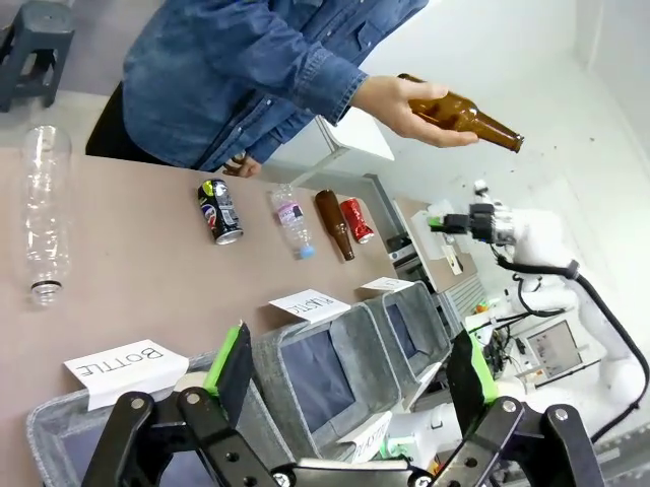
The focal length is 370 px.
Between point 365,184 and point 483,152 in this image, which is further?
point 365,184

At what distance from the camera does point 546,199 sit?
3058 millimetres

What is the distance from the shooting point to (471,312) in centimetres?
212.6

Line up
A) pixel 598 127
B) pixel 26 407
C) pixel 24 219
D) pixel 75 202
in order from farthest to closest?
pixel 598 127 → pixel 75 202 → pixel 24 219 → pixel 26 407

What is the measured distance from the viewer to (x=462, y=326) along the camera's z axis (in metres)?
1.90

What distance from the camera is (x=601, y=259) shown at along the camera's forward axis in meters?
2.74

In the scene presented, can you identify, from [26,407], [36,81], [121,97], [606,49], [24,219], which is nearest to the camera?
[26,407]

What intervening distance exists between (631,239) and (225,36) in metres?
3.63

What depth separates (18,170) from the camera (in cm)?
38.3

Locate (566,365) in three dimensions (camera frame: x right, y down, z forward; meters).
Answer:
(1.827, 0.887, 2.287)

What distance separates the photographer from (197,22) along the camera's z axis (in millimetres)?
466

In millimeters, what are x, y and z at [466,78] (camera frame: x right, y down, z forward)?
(1236, -1491, 2833)

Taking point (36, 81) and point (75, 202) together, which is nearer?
point (75, 202)

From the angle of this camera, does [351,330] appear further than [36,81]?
No

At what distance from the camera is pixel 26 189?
1.204 feet

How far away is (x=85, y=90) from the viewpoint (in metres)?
1.46

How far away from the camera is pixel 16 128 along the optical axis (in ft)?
3.74

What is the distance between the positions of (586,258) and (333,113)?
337.2 cm

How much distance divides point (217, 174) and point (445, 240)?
1.90m

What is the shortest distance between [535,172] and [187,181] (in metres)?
3.41

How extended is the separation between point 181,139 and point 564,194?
342.0cm

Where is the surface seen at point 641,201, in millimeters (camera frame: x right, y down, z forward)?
(2909, -438, 2480)

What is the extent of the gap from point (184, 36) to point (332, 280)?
1.998 feet
